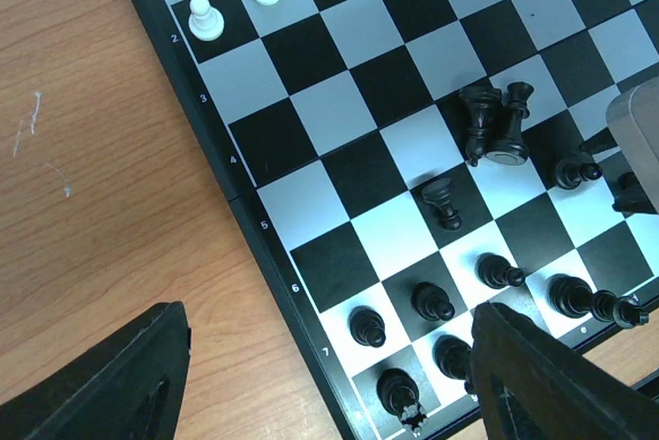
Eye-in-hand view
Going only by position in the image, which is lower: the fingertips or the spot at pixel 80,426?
The spot at pixel 80,426 is lower in the image.
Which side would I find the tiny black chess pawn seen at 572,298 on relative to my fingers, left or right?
That's right.
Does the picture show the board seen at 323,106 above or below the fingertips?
In the picture, the board seen at 323,106 is above the fingertips.
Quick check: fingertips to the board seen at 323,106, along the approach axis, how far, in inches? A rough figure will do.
About 5 inches along the axis.
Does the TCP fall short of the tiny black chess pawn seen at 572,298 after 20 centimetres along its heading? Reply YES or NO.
NO.
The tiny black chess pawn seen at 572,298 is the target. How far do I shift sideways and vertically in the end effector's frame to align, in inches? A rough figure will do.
It's 4 inches right and 3 inches down.
